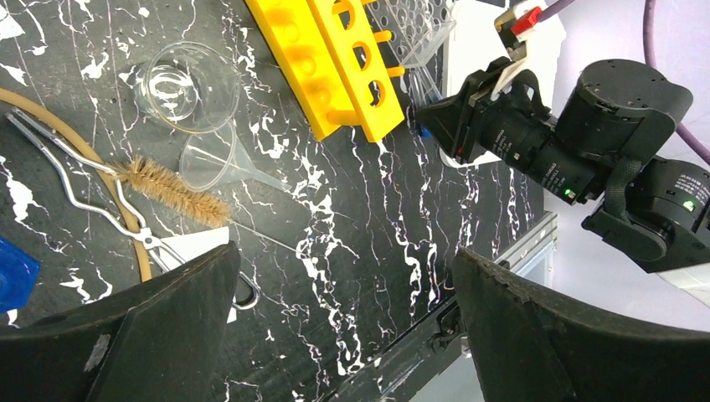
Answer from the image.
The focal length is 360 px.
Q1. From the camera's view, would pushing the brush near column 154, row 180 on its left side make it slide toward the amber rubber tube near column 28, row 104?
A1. no

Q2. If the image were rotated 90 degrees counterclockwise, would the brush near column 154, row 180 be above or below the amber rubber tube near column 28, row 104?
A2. above

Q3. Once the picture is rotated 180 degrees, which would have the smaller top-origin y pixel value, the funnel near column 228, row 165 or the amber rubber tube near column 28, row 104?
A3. the funnel

